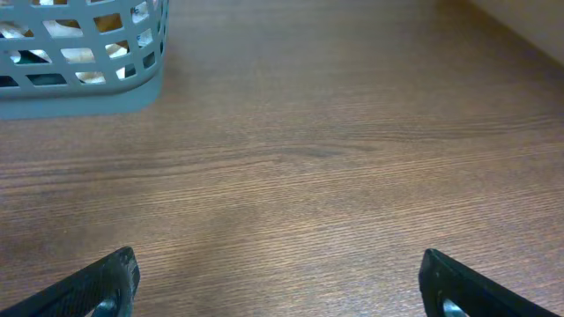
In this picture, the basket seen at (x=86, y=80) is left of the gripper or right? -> left
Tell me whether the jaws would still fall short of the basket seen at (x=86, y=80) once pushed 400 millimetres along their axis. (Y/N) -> N
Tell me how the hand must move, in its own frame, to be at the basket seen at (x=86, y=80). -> left: 172 millimetres, up: 29 millimetres and forward: 184 millimetres
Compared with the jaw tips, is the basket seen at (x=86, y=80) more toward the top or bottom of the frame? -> top
